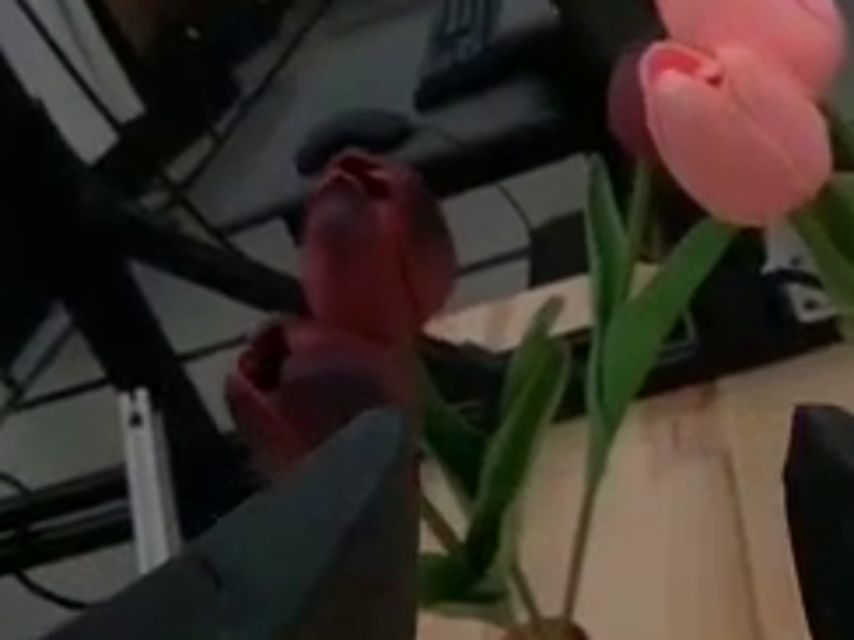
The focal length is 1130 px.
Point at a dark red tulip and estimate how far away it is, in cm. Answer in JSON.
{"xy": [376, 232], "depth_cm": 23.2}
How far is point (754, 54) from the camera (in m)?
0.226
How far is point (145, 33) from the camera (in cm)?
449.9
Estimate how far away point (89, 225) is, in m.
0.656
